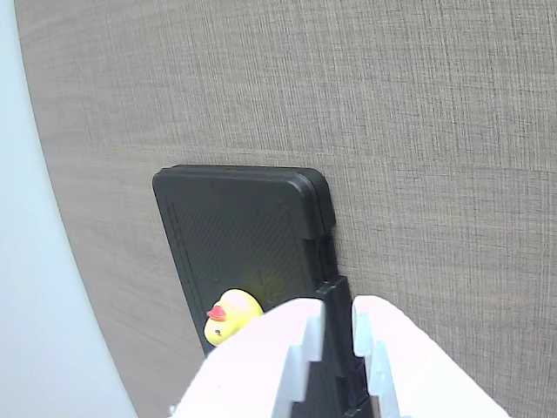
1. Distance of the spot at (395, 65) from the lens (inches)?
about 7 inches
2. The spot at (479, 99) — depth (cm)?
about 18 centimeters
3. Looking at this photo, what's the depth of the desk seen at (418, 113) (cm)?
about 19 centimeters
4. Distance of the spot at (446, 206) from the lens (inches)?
about 8 inches
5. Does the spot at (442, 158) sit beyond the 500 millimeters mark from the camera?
no
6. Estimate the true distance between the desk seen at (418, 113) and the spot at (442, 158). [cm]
about 2 centimeters
